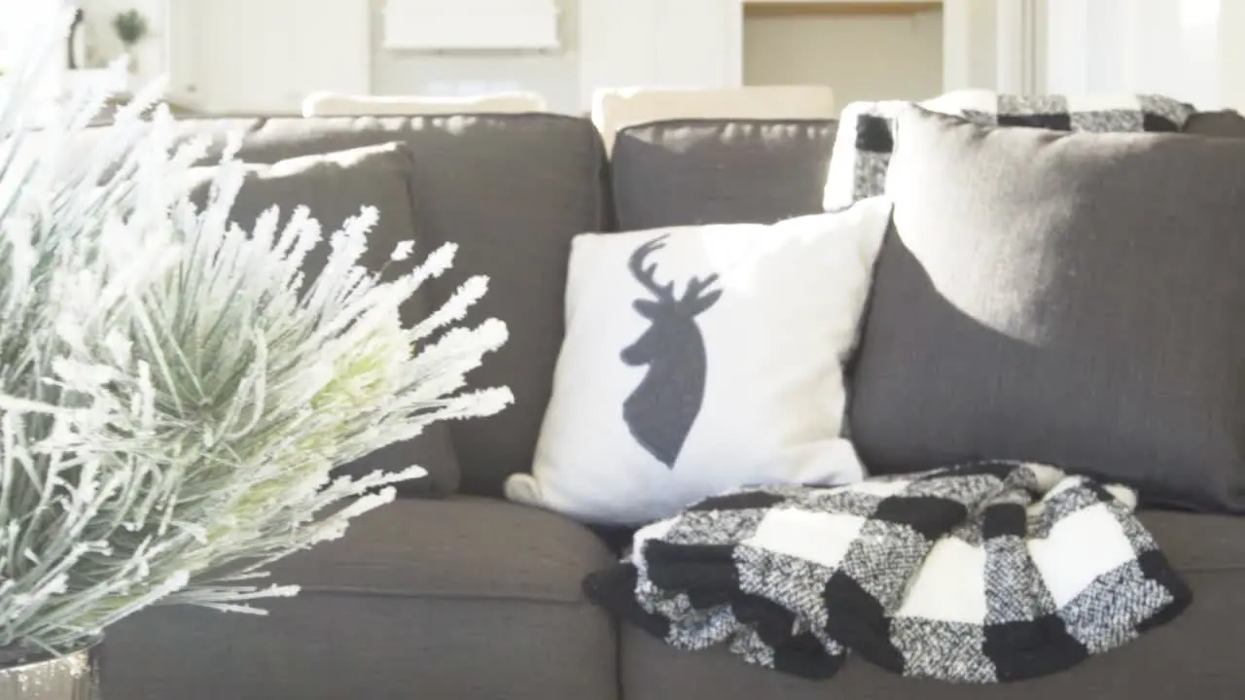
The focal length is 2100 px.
Which lies at a shorter distance from the camera: the sofa seat cushion seen at (452, 554) or the sofa back cushion seen at (493, 234)? Answer: sofa seat cushion
Which lies at a shorter distance from the camera: the white throw pillow seen at (703, 363) or the black and white plaid blanket seen at (903, 572)? Answer: black and white plaid blanket
Which lies at a shorter distance from the camera: the point at (945, 329) or the point at (255, 285)? Answer: point at (255, 285)
Which lies at a shorter distance from the camera: the point at (239, 365) or the point at (456, 130)? Answer: point at (239, 365)
